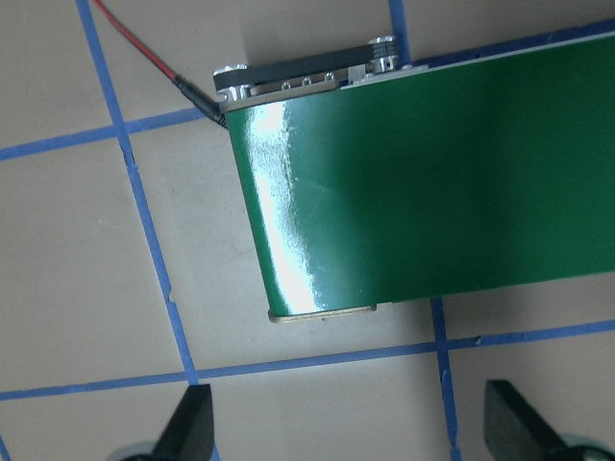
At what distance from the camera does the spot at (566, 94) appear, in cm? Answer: Looks like 27.4 centimeters.
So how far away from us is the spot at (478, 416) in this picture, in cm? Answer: It's about 42.0 centimeters away.
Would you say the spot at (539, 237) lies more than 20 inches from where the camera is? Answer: No.
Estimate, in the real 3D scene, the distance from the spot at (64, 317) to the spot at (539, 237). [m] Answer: Somewhere around 0.424 meters.
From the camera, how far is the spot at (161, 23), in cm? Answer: About 35.2 centimeters.
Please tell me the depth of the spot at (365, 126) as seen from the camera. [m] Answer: Roughly 0.289 meters from the viewpoint.
